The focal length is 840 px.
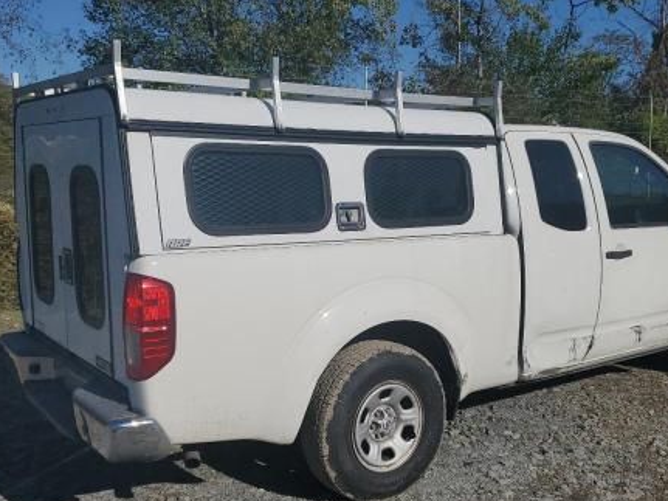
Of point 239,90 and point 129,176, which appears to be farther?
point 239,90

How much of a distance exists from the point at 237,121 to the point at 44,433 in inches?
105

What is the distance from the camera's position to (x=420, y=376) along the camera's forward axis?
13.8 feet

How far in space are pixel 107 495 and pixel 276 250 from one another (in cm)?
166

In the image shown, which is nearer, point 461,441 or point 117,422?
point 117,422

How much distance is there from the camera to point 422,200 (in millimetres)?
4399

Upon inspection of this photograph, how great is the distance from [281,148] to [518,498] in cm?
211

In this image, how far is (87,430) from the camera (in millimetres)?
3664

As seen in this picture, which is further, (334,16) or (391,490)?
(334,16)

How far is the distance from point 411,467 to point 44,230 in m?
2.38

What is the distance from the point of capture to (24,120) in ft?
15.8

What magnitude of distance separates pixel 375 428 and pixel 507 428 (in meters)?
1.38

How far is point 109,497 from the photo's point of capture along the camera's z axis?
431 cm

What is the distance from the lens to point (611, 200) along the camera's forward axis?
208 inches

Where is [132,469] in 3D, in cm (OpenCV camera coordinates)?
(-112, 121, 466)

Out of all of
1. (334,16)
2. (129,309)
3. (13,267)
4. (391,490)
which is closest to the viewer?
(129,309)

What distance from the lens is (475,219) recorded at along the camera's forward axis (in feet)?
15.0

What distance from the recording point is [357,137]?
4.19m

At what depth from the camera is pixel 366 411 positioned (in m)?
4.08

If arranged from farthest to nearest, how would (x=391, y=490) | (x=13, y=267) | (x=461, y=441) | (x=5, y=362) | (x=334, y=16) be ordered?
1. (x=334, y=16)
2. (x=13, y=267)
3. (x=5, y=362)
4. (x=461, y=441)
5. (x=391, y=490)

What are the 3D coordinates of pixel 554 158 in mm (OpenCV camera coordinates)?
(1328, -551, 5036)

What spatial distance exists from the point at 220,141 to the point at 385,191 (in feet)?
3.09

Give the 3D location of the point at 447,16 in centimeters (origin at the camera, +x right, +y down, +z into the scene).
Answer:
(275, -567, 2039)
